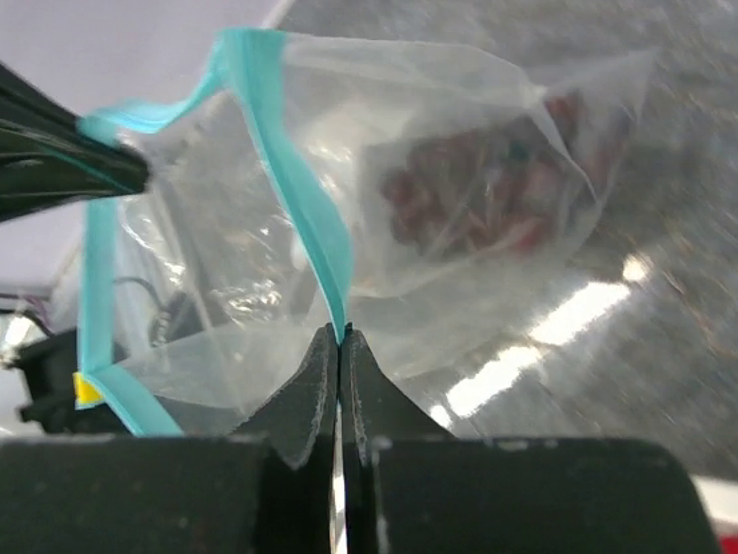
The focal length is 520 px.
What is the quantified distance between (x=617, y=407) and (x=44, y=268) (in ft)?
2.338

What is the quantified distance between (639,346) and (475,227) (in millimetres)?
109

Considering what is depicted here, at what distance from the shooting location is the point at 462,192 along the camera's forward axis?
0.315 metres

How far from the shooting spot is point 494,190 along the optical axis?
0.314m

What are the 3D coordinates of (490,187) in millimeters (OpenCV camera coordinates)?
(73, -54, 314)

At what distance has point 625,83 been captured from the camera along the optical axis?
0.290 metres

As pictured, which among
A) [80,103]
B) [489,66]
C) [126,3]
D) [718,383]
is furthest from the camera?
[80,103]

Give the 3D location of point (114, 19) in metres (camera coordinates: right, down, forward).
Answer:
(-0.248, -0.251, 0.490)

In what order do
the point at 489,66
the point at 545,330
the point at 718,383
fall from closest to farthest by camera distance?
the point at 718,383 → the point at 545,330 → the point at 489,66

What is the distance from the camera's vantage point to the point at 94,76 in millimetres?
525

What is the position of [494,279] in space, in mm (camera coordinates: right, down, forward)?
(75, 1, 317)

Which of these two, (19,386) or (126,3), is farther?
(126,3)

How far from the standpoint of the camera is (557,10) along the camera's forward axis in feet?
1.043

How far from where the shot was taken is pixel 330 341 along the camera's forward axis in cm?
13.0

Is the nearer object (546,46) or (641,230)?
(641,230)

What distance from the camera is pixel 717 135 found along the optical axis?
261 millimetres

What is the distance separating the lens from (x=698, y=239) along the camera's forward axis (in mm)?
261

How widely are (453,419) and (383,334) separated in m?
0.068

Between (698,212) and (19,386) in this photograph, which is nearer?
(698,212)

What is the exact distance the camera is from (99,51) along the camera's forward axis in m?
0.507

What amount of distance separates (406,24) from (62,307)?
22.98 inches

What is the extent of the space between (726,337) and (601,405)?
2.65 inches

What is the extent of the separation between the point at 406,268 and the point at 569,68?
153 mm
